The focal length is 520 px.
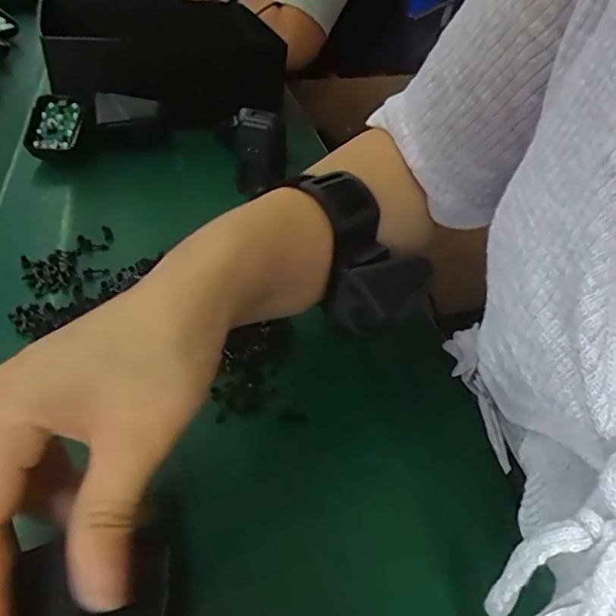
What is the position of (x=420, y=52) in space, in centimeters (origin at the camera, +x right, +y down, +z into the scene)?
(30.5, -69.1, 141.7)

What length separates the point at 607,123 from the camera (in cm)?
15.1

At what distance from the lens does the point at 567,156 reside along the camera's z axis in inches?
6.52

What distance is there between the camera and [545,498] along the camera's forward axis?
0.184m

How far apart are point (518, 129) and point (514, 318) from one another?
11.4 cm

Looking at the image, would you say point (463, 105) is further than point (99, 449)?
Yes

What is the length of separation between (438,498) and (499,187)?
16.9 cm

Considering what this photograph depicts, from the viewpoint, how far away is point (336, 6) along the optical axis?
2.524 feet

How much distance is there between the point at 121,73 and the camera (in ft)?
1.928

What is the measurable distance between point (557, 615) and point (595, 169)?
0.119m

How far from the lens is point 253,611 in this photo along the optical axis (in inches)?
9.33

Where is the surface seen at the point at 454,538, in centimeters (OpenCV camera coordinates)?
(7.3, 11.6, 26.3)

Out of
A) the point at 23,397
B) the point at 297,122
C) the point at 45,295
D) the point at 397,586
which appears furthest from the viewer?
the point at 297,122

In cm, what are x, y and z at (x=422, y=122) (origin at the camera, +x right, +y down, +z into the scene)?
(5.9, -9.6, 27.1)

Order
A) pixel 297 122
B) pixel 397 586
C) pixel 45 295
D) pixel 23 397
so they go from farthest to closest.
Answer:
pixel 297 122, pixel 45 295, pixel 397 586, pixel 23 397

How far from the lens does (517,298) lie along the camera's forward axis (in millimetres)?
181

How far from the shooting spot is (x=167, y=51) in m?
0.604

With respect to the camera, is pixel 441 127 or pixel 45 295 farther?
pixel 45 295

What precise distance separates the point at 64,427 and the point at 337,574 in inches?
6.08

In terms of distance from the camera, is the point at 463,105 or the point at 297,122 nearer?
the point at 463,105

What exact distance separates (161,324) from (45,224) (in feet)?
1.281

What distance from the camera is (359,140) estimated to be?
0.316m

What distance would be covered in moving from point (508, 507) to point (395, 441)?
64mm
